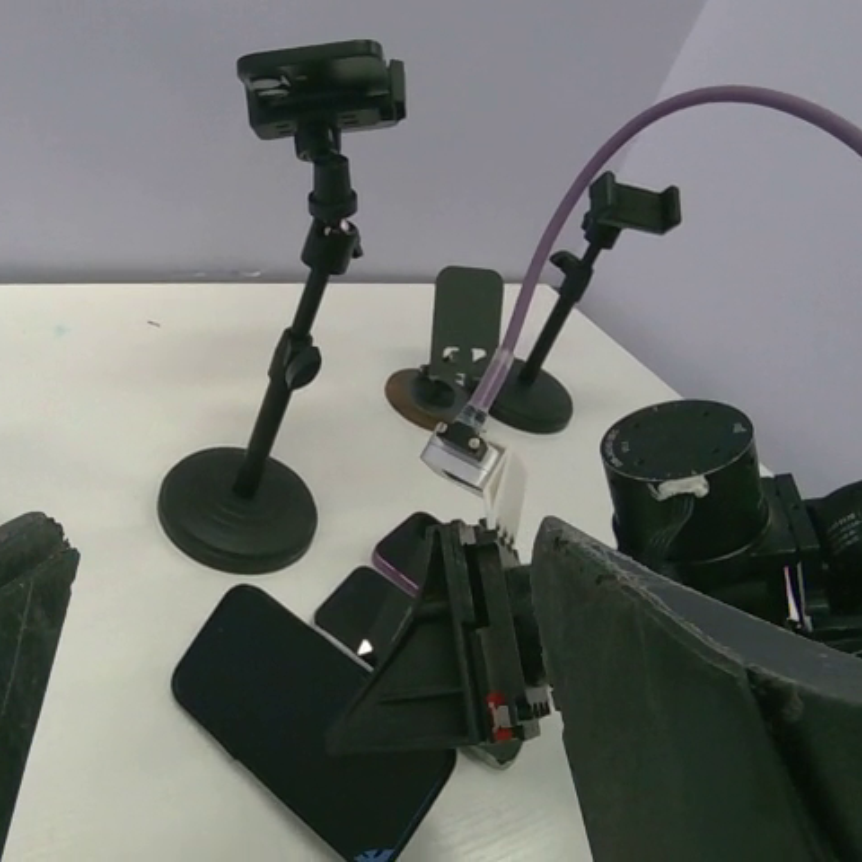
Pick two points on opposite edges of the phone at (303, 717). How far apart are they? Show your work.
True size ≈ 14.9 cm
Endpoints: (203, 627), (419, 822)
Apparent size = √((419 − 203)² + (822 − 627)²) = 291 px
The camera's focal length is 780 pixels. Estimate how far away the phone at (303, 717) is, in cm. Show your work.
Distance from the camera = focal length × true size ÷ apparent size = 780 × 14.9 ÷ 291 = 39.9 cm
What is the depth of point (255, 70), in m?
0.376
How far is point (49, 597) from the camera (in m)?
0.138
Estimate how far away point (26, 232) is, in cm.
70.0
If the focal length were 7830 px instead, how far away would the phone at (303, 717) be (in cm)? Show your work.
Distance from the camera = focal length × true size ÷ apparent size = 7830 × 14.9 ÷ 291 = 400.9 cm
